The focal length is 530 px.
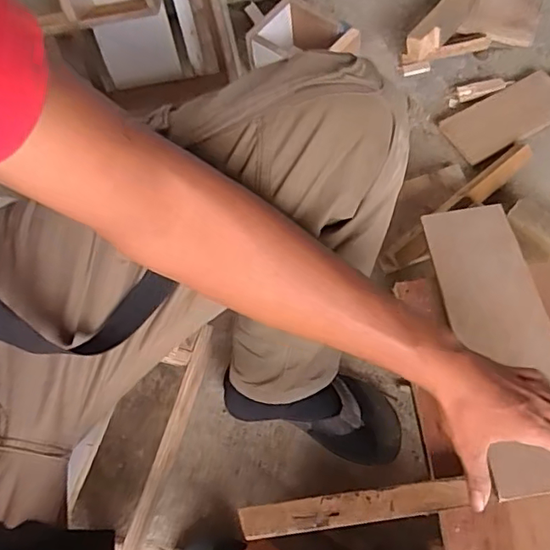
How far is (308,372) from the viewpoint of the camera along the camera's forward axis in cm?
64.6

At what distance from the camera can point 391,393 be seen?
77.5 cm

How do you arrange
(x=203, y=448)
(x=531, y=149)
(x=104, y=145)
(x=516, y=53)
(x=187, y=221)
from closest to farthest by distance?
(x=104, y=145)
(x=187, y=221)
(x=203, y=448)
(x=531, y=149)
(x=516, y=53)

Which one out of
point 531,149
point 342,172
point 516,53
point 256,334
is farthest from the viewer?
point 516,53

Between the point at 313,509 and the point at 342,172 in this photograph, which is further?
the point at 313,509

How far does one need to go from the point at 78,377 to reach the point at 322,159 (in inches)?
9.64

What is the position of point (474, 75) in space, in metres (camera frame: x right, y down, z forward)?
(0.385, -0.380, 1.021)

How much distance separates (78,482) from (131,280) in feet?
0.78

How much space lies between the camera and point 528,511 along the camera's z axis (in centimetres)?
49.9

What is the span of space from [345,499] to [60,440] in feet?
0.88

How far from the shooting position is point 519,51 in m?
1.03

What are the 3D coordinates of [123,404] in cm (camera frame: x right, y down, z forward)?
(-22.3, 19.5, 80.5)

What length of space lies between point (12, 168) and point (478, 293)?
48.8cm

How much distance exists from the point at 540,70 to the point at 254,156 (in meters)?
0.82

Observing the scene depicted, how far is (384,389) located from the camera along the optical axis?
78.0cm

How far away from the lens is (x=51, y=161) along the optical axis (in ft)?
0.90

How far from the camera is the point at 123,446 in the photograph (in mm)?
783

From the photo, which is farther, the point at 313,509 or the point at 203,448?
the point at 203,448

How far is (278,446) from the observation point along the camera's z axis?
762 mm

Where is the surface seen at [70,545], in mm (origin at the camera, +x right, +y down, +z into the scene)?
(-148, 198, 389)

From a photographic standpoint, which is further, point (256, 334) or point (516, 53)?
point (516, 53)

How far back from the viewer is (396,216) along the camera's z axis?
87.9cm
